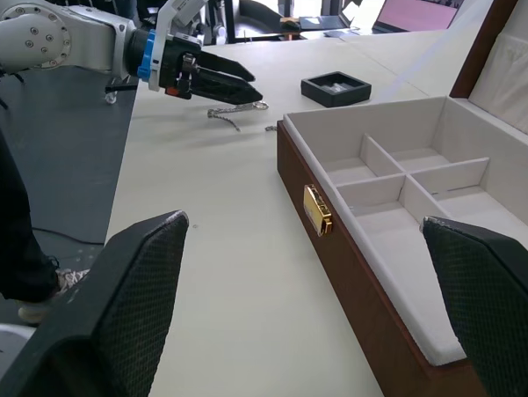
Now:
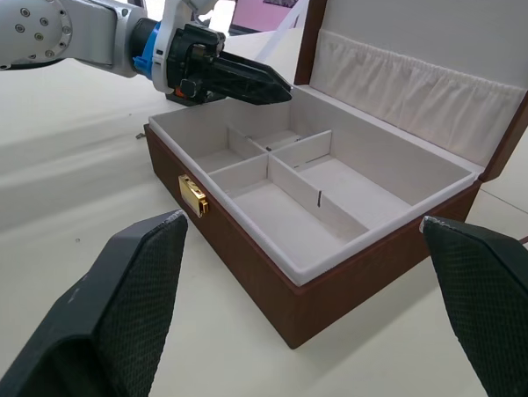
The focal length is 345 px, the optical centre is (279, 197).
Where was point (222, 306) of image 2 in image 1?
[324, 343]
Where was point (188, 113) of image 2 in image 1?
[325, 114]
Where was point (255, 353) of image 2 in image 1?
out of view
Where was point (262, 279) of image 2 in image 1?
[380, 332]
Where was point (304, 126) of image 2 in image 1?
[452, 146]
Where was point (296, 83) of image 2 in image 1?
[452, 95]
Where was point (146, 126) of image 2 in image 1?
[279, 122]
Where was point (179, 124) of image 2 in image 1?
[314, 125]
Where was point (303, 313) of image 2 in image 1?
[427, 396]
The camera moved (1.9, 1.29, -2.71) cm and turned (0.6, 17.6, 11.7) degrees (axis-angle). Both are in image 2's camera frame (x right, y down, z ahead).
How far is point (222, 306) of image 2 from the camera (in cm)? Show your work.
Match in image 1: (324, 343)
Lens distortion: small
Corrected for the turn = (324, 343) rotated by (-0.6, -17.6, -11.7) degrees = (247, 345)
Disparity in y = 345 - 306 = 39 px
Pixels from centre = 345 - 197 = 148 px
Depth = (focal length * move down - pixels from centre * move ahead) / disparity = (345 * 1.29 - 148 * (-2.71)) / 39 = (445.05 - (-401.08)) / 39 = 846.13 / 39 = 21.7 cm
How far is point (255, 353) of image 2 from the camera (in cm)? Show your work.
Match in image 1: out of view, so can't triangulate
Depth ≈ 19.4 cm
